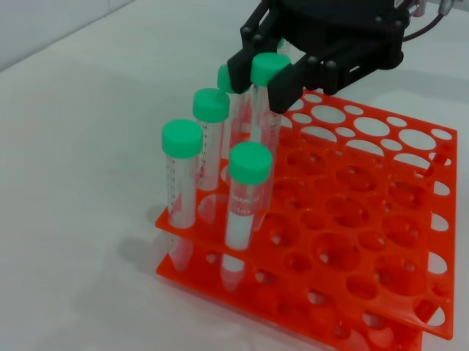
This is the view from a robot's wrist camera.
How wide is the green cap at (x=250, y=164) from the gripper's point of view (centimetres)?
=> I'd say 2.0 centimetres.
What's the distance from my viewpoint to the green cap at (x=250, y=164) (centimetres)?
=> That's 21.0 centimetres.
